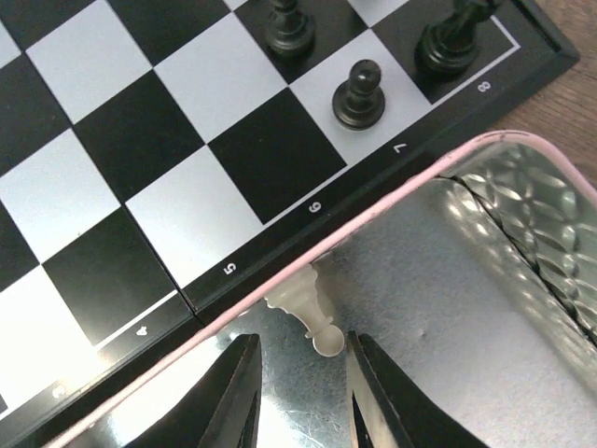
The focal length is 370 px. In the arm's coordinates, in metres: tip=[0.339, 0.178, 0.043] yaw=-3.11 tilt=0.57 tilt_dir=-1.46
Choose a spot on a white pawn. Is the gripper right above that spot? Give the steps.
White pawn: pixel (293, 296)
Going straight down, the gripper lands at: (305, 340)
Offset right in the image ≈ -0.004 m
Offset up in the image ≈ 0.014 m
Image right, in the arm's axes = (cos(yaw), sin(yaw)) = (cos(-3.11), sin(-3.11)) = (-1.000, -0.032)
Image up, in the arm's axes = (-sin(yaw), cos(yaw)) = (0.032, -1.000)
Move = offset right * image right + offset up * image up = -0.004 * (-1.000, -0.032) + 0.014 * (0.032, -1.000) = (0.004, -0.014) m
Goal = tip + move = (0.339, 0.178) + (0.004, -0.014) = (0.343, 0.164) m
Length of the move = sqrt(0.004^2 + (-0.014)^2) = 0.015 m
Lined up (within 0.02 m)? 0.015 < 0.02, so yes
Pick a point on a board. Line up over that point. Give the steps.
Board: pixel (179, 159)
Going straight down, the gripper lands at: (305, 340)
Offset right in the image ≈ -0.040 m
Offset up in the image ≈ 0.057 m
Image right, in the arm's axes = (cos(yaw), sin(yaw)) = (cos(-3.11), sin(-3.11)) = (-1.000, -0.032)
Image up, in the arm's axes = (-sin(yaw), cos(yaw)) = (0.032, -1.000)
Move = offset right * image right + offset up * image up = -0.040 * (-1.000, -0.032) + 0.057 * (0.032, -1.000) = (0.042, -0.056) m
Goal = tip + move = (0.339, 0.178) + (0.042, -0.056) = (0.381, 0.122) m
Length of the move = sqrt(0.042^2 + (-0.056)^2) = 0.070 m
Lined up to begin with (within 0.02 m)? 0.070 >= 0.02, so no
